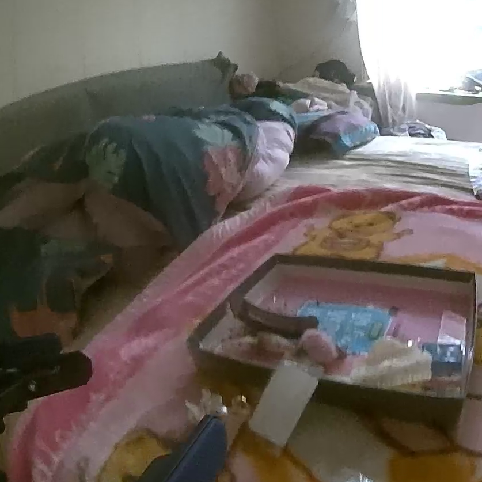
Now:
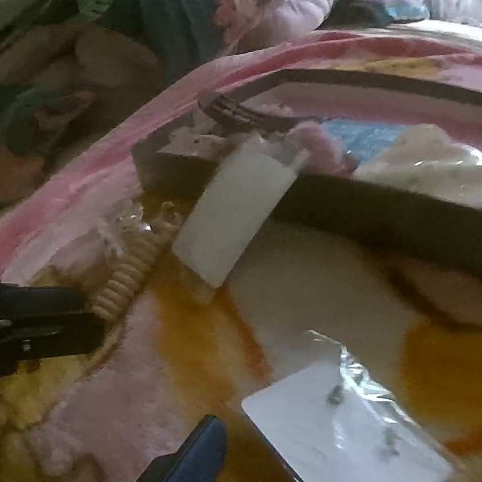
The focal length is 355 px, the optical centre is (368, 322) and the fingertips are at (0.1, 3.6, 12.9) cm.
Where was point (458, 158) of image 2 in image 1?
[406, 356]
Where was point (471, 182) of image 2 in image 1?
[415, 372]
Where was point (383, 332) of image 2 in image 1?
[377, 462]
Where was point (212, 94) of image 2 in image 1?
[229, 286]
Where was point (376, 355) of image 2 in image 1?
[375, 474]
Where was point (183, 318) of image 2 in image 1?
[269, 466]
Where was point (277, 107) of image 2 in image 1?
[283, 304]
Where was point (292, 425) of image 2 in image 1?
out of view
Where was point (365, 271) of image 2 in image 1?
[362, 429]
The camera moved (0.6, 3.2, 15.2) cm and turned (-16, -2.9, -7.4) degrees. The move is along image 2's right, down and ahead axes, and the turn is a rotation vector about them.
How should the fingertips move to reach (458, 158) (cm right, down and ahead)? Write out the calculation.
Same point in image 1: (406, 356)
Lens distortion: too large to triangulate
Depth ≈ 16.4 cm
Right of the camera ≈ 4.6 cm
Down from the camera ≈ -8.4 cm
Offset = (right, down, depth) − fingertips = (4.6, -8.4, 16.4) − (0.1, 3.6, 12.9) = (4.5, -12.0, 3.5) cm
Would the fingertips close on that exact spot? no
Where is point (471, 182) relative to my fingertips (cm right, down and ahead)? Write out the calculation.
Same point in image 1: (415, 372)
Lens distortion: too large to triangulate
Depth ≈ 15.8 cm
Right of the camera ≈ 5.0 cm
Down from the camera ≈ -6.8 cm
Offset = (right, down, depth) − fingertips = (5.0, -6.8, 15.8) − (0.1, 3.6, 12.9) = (4.9, -10.4, 2.9) cm
Would the fingertips close on that exact spot? no
